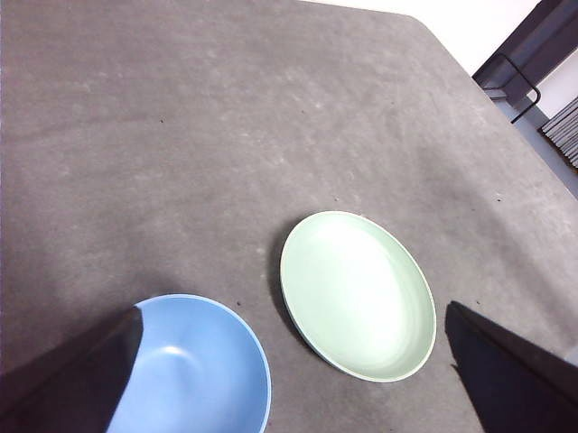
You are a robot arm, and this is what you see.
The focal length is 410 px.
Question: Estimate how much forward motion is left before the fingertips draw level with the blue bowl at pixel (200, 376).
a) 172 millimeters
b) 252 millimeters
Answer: a

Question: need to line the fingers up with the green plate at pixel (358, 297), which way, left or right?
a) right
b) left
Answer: a

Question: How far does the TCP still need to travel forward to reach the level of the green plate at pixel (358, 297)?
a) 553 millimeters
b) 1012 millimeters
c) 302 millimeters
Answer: c

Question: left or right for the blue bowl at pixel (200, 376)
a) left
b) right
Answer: a

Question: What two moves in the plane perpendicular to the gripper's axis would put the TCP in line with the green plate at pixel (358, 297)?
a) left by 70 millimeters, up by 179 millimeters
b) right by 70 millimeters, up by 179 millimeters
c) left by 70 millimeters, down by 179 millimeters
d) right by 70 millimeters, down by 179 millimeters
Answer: d

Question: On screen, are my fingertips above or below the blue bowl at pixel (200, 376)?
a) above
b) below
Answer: a

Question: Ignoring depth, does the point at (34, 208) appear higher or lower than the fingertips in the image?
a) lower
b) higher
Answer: b

